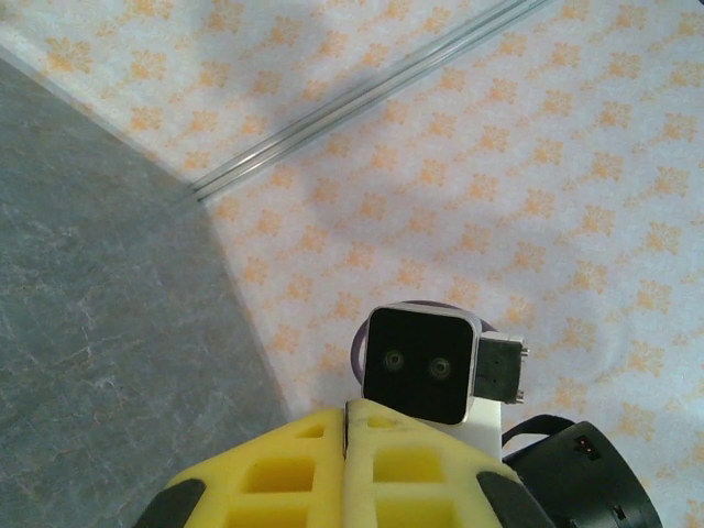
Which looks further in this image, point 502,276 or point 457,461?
point 502,276

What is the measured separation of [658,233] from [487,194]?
0.269m

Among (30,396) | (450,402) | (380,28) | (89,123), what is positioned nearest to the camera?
(450,402)

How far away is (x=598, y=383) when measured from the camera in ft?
1.953

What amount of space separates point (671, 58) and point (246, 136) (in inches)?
29.67

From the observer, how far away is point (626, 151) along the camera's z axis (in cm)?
71.8

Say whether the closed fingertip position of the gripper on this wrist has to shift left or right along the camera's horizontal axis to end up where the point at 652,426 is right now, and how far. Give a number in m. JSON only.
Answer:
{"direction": "right", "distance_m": 0.364}

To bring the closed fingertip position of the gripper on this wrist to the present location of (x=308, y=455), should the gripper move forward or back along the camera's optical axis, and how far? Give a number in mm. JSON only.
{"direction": "back", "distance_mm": 23}

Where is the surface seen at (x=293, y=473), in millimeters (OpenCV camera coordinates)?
(-9, 35, 73)

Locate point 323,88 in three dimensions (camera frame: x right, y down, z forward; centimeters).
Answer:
(-4.1, -31.8, 77.6)

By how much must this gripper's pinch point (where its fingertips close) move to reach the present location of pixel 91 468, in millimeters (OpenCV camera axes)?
(-184, 111, 214)

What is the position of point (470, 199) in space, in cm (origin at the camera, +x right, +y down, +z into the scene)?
(21.6, -11.4, 75.4)

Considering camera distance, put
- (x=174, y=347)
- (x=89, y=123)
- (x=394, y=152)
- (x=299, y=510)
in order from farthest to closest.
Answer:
(x=394, y=152), (x=89, y=123), (x=174, y=347), (x=299, y=510)

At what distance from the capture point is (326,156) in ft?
2.711

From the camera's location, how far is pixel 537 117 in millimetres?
763

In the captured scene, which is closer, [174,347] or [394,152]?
[174,347]

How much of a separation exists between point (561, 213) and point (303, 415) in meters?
0.547

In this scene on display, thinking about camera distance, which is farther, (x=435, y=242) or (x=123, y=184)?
(x=435, y=242)

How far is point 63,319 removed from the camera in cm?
35.2

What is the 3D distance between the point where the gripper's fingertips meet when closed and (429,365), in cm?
8.0

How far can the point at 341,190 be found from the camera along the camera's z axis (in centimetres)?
80.6

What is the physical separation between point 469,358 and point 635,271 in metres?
0.654

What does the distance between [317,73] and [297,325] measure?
43.7 centimetres

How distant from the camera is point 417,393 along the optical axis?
0.550ft

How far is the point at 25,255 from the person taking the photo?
0.349 metres

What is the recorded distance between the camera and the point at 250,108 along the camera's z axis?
0.735m

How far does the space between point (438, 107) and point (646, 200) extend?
0.383 meters
